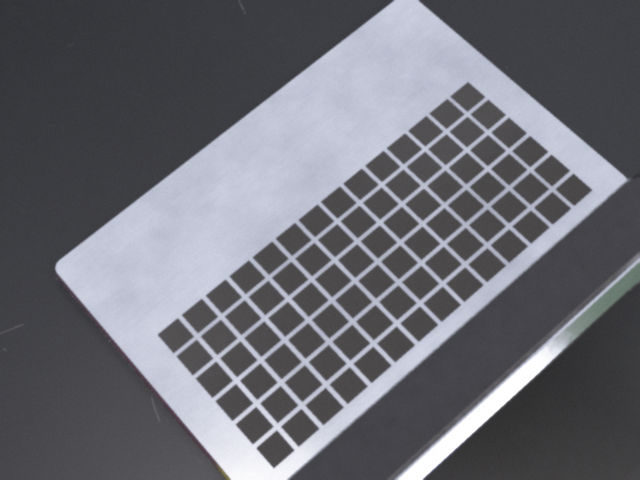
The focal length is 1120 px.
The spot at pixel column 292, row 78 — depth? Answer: I'd estimate 75.6 cm.
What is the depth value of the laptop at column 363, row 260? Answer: It's roughly 69.2 cm from the lens.
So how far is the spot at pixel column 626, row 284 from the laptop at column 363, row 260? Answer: They're about 23.0 cm apart.
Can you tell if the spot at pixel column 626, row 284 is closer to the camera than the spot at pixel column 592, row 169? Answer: yes
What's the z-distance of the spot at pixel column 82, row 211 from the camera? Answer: Maybe 73.7 cm.
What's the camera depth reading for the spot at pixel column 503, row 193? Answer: Approximately 70.6 cm.
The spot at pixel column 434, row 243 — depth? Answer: Looks like 69.4 cm.
